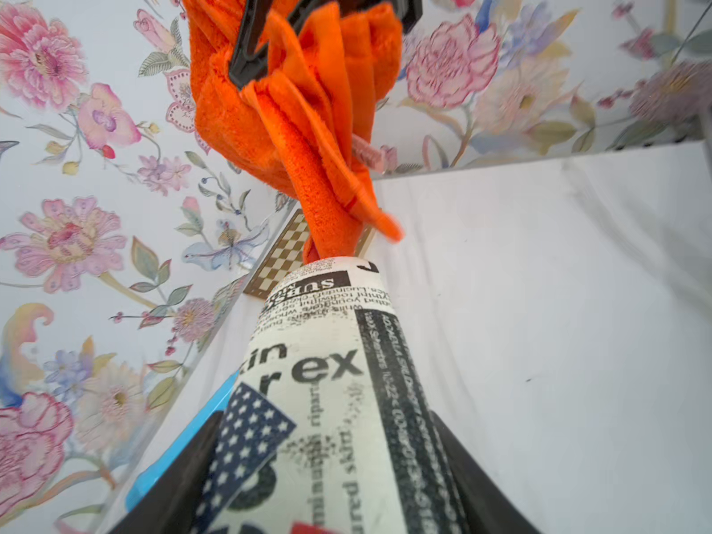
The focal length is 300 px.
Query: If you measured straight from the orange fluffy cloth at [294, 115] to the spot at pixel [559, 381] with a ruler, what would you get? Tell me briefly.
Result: I'd say 36.2 cm.
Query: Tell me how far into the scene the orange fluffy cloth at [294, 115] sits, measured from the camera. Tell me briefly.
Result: Its depth is about 14.3 cm.
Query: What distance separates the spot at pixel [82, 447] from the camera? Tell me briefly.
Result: I'd estimate 46.1 cm.
